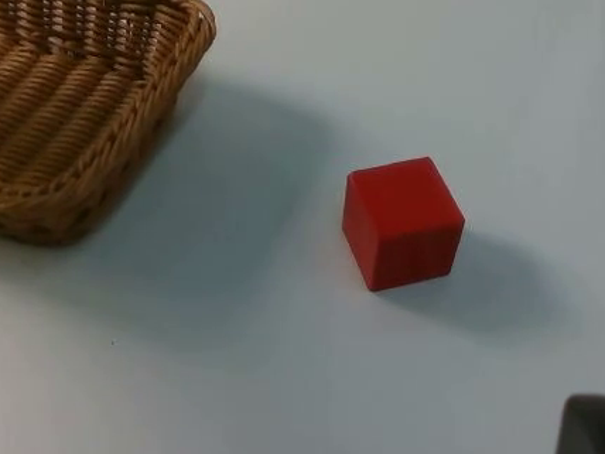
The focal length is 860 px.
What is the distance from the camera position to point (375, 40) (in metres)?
0.635

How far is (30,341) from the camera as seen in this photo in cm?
45.6

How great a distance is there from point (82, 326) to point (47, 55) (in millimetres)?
220

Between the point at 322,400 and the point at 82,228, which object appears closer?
the point at 322,400

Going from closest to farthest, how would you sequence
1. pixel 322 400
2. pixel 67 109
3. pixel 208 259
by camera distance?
pixel 322 400 → pixel 208 259 → pixel 67 109

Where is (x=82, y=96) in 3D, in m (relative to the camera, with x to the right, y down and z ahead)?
(-0.144, -0.085, 0.564)

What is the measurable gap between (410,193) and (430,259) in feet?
0.128

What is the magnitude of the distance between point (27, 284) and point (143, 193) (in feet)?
0.297

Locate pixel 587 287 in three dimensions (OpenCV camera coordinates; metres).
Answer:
(0.161, 0.034, 0.492)

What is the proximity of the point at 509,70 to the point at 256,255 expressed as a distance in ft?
0.811

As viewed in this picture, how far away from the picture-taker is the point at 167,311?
47.1 cm

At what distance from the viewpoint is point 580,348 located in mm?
465

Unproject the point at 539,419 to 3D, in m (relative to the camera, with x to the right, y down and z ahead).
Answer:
(0.119, 0.097, 0.437)

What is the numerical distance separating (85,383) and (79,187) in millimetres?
102

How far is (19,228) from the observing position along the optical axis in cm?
48.3

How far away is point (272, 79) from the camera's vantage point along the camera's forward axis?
60.2cm

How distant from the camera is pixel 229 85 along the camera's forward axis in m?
0.596

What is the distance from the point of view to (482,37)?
0.642m

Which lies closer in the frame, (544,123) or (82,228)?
(82,228)

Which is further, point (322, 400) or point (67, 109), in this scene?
point (67, 109)

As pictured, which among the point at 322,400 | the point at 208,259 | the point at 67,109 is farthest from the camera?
the point at 67,109

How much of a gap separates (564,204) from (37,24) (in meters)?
0.369

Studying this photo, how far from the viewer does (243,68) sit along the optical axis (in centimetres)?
60.9
